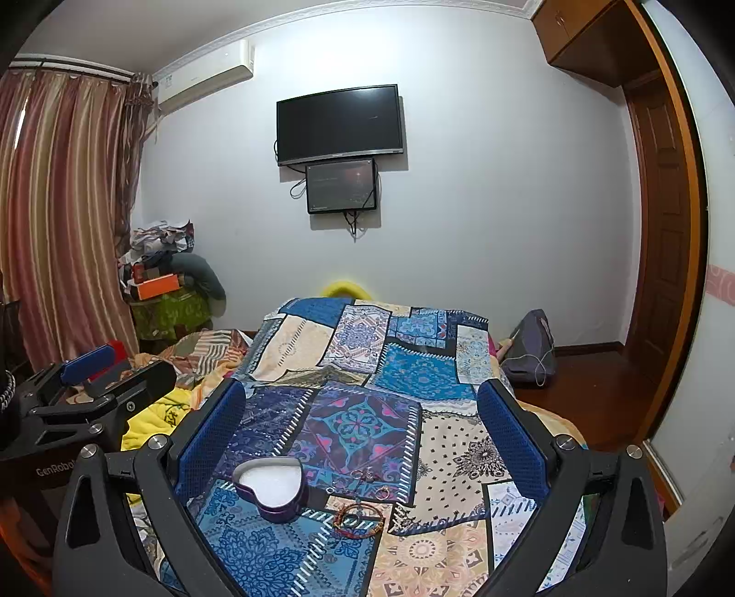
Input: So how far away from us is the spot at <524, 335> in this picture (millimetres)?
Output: 1437 mm
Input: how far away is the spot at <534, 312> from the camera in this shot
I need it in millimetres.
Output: 1497 mm
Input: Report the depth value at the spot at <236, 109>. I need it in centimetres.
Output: 147.8 cm
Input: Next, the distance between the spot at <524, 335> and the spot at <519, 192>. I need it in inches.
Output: 33.2 in
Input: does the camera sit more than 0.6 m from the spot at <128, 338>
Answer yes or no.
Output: yes
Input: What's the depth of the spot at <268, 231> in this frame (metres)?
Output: 1.695 m
